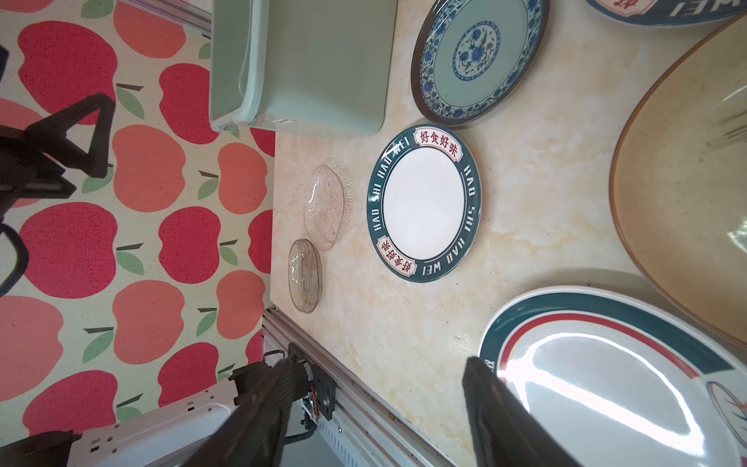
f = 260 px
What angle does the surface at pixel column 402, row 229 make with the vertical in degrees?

84

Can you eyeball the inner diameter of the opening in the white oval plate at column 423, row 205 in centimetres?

16.4

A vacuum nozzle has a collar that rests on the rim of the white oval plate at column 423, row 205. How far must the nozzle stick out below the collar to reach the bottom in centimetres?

1.5

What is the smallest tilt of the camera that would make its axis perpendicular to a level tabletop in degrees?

50

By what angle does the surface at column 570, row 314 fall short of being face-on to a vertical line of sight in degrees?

29

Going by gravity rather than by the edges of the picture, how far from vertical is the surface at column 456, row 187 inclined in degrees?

75

